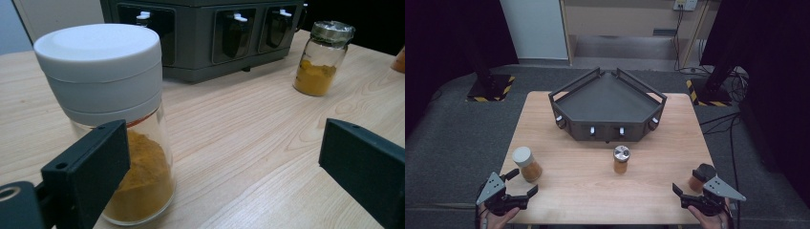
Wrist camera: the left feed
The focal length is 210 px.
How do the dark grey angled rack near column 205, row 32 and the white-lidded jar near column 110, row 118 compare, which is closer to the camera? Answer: The white-lidded jar
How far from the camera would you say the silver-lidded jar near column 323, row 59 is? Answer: 305 millimetres
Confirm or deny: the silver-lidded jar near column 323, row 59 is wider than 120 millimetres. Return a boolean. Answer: False
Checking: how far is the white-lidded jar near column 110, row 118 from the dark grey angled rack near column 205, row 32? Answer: 253 millimetres
